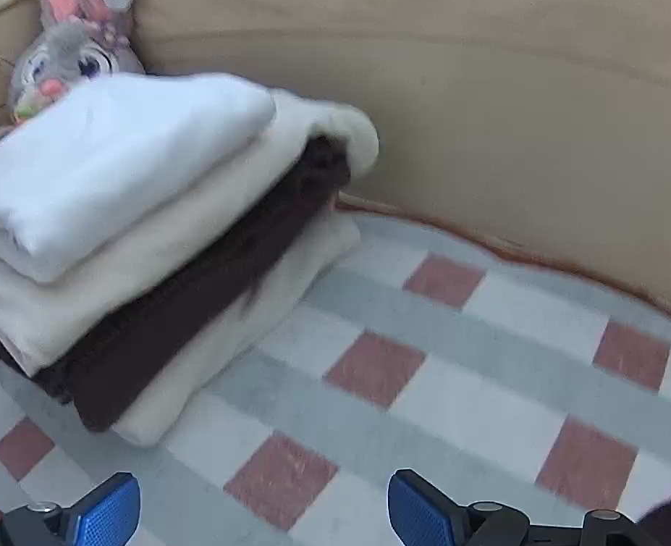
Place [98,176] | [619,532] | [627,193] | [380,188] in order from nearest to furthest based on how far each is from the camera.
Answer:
[619,532], [98,176], [627,193], [380,188]

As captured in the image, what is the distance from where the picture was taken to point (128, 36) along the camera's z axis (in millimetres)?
743

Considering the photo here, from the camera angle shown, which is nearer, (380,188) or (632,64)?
(632,64)

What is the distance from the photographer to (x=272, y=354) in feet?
1.588

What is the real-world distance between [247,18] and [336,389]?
45.0 centimetres

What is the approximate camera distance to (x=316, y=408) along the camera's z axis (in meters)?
0.431

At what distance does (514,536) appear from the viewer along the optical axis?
8.0 centimetres

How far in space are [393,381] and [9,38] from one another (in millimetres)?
800

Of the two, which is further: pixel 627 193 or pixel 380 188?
pixel 380 188

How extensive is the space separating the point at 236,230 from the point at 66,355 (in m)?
0.170

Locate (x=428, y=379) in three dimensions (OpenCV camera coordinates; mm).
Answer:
(78, 85, 438)

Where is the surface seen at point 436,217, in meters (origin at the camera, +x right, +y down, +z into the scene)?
(0.115, -0.065, 0.611)

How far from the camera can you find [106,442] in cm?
43.4

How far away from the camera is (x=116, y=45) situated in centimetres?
72.0

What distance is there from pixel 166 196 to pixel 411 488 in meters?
0.315

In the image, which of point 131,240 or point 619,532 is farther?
point 131,240

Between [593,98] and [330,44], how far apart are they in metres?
0.283

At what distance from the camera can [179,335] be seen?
16.38 inches

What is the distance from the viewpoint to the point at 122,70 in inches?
28.67

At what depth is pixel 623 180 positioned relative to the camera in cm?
45.0

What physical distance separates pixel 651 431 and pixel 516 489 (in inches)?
5.09

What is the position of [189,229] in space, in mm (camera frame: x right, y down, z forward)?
(-107, -34, 392)

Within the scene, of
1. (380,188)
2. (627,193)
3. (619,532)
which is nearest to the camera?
(619,532)
